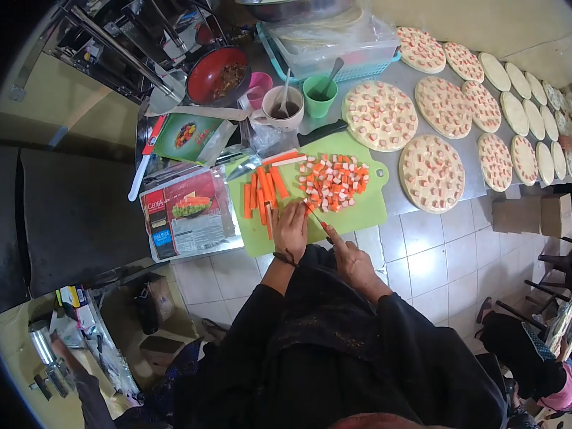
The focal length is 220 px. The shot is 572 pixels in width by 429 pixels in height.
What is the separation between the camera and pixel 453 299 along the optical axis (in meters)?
1.143

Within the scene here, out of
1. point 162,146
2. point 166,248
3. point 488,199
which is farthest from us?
point 488,199

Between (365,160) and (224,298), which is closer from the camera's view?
(365,160)

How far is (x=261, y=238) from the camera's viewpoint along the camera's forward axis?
0.513 meters

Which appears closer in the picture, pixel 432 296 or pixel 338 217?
pixel 338 217

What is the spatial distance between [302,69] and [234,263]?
1.151 meters

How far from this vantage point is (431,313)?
1.168m

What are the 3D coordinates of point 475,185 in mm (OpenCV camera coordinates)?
(545, -94, 457)

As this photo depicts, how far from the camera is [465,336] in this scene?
1133mm

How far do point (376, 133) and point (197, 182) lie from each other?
0.443 m

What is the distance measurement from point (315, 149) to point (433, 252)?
3.839 ft

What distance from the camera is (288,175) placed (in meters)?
0.505

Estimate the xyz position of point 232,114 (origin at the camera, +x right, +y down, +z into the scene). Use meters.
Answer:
(-0.117, -0.210, 0.421)

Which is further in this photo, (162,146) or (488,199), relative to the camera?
(488,199)

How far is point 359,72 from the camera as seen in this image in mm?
449

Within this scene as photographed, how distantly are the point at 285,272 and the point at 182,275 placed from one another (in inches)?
45.11

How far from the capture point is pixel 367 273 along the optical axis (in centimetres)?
40.7

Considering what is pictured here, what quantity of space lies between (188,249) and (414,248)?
4.068ft

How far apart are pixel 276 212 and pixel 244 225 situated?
0.087 meters

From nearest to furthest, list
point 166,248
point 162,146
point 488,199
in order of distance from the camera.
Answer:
1. point 162,146
2. point 166,248
3. point 488,199

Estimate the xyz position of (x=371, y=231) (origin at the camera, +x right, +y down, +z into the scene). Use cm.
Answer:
(49.2, 9.8, 119.4)

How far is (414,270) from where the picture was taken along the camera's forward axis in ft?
3.923

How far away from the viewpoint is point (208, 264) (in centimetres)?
131.4
